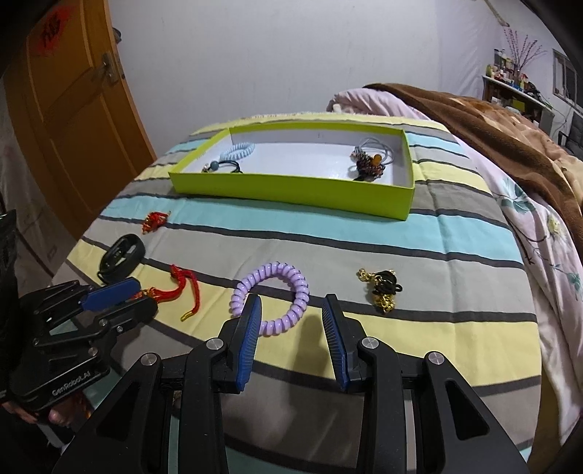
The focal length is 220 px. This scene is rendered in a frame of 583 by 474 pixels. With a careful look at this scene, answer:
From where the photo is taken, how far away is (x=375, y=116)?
14.33 inches

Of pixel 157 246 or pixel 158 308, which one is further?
pixel 157 246

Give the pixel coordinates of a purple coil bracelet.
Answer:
(276,269)

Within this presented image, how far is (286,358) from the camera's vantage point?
0.390ft

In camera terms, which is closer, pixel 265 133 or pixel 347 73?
pixel 265 133

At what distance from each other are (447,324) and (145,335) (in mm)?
215

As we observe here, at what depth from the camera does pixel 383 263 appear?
152 millimetres

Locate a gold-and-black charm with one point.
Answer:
(382, 288)

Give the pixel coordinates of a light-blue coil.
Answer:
(238, 149)

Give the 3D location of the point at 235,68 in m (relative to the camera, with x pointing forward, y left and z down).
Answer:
(0.932, 0.299, -0.974)

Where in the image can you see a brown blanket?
[510,120]

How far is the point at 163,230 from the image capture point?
0.222 m

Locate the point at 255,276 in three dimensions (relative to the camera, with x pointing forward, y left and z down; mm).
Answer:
(157, 24, 23)

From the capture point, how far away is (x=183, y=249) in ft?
0.639

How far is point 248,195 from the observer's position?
223 mm

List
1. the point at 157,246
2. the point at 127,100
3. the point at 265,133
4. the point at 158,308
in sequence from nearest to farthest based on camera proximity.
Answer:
the point at 158,308
the point at 157,246
the point at 265,133
the point at 127,100

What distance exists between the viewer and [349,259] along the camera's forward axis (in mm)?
160

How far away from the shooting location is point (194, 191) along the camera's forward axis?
0.248 m

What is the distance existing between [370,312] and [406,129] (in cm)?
33.1

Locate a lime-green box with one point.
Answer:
(292,187)

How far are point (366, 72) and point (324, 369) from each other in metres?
1.553

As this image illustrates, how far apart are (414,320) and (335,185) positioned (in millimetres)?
119
